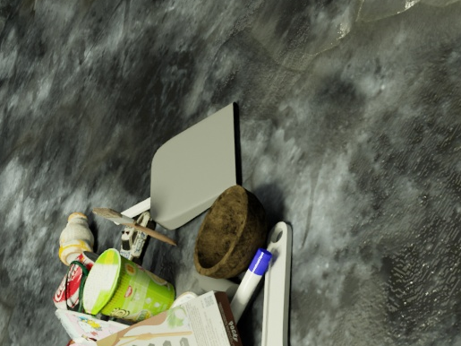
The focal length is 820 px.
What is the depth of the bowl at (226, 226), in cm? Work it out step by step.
Endpoints: (231, 186), (231, 278)
Actual size ≈ 11.7 cm
Apparent size = 278 - 186 = 92 px
Depth = focal length · actual size / apparent size = 820 · 11.7 / 92 = 104.3 cm
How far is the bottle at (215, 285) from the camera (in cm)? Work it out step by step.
Endpoints: (192, 276), (238, 285)
Actual size ≈ 6.1 cm
Apparent size = √((238 - 192)² + (285 - 276)²) = 47 px
Depth = focal length · actual size / apparent size = 820 · 6.1 / 47 = 106.4 cm
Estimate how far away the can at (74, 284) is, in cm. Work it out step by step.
Endpoints: (84, 250), (68, 310)
Actual size ≈ 10.5 cm
Apparent size = √((84 - 68)² + (310 - 250)²) = 62 px
Depth = focal length · actual size / apparent size = 820 · 10.5 / 62 = 138.9 cm
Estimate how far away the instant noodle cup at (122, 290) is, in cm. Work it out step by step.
Endpoints: (93, 263), (168, 309)
Actual size ≈ 12.7 cm
Apparent size = √((168 - 93)² + (309 - 263)²) = 88 px
Depth = focal length · actual size / apparent size = 820 · 12.7 / 88 = 118.3 cm
